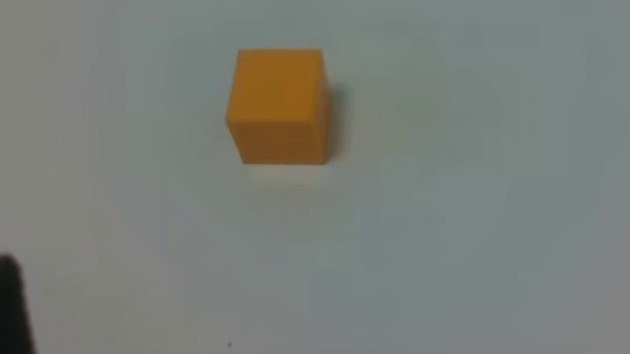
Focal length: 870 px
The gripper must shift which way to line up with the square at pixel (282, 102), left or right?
left
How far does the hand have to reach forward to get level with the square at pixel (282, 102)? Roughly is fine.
About 26 centimeters along the axis.
